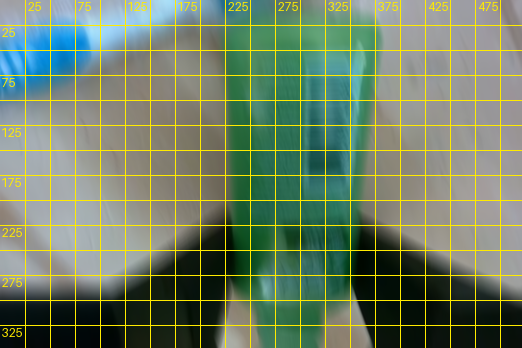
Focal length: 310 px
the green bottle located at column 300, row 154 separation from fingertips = 4.2cm
